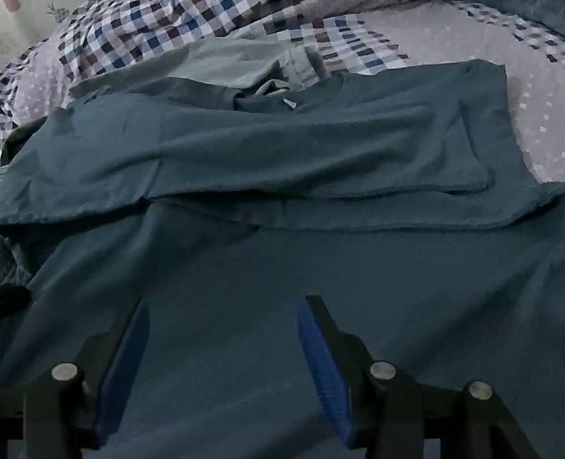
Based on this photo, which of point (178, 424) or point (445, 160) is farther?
point (445, 160)

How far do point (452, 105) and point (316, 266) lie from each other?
0.761ft

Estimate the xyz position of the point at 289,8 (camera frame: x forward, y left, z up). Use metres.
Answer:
(0.607, -0.031, 0.443)

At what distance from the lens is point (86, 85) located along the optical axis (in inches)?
16.18

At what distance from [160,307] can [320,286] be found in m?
0.10

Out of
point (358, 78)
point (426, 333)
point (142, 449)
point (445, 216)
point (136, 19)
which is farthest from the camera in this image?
point (136, 19)

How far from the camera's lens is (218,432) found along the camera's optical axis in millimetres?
155

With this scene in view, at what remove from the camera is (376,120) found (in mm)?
278

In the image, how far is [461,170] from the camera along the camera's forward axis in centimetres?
24.8

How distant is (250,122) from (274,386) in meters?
0.19

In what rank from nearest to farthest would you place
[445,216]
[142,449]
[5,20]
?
[142,449], [445,216], [5,20]

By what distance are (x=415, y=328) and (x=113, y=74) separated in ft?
1.61

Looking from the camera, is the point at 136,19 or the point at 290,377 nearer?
the point at 290,377

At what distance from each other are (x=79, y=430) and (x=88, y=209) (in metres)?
0.22

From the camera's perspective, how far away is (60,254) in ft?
0.77

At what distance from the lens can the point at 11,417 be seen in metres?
0.05

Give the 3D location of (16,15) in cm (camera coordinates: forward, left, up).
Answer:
(87.3, 99.9, 84.2)

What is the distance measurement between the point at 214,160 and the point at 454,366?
205 mm

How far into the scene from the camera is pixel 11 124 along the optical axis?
67.4cm

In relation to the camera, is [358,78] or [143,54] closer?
[358,78]

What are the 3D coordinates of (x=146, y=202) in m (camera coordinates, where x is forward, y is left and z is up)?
(0.241, 0.099, 0.020)

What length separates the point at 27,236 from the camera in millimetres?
249

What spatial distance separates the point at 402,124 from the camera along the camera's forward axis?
11.25 inches
